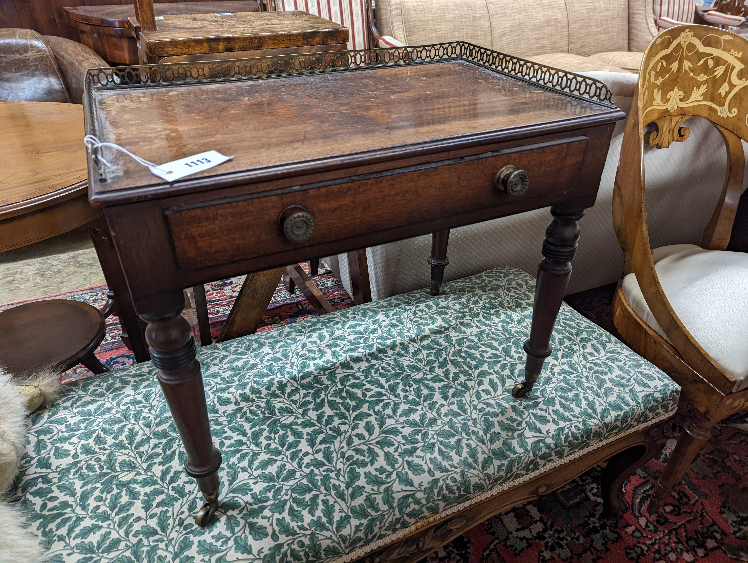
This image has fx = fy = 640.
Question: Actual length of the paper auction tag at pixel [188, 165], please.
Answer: Approx. 81 mm.

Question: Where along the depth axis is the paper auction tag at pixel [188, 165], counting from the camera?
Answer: Approx. 641 mm.

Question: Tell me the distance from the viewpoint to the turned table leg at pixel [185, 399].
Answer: Approx. 726 mm.

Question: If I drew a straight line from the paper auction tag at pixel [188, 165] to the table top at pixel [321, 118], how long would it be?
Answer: Approx. 213 mm.

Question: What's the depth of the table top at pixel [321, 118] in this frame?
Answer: Approx. 794 mm.

